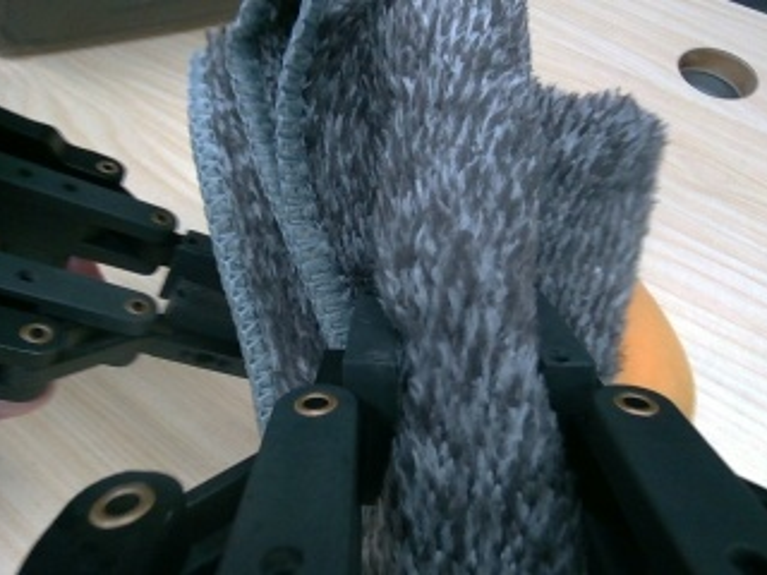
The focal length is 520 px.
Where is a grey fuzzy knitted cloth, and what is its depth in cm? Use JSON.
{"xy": [411, 173], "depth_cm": 8.5}
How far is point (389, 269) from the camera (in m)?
0.08
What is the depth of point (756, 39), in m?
0.35
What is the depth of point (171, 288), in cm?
15.0
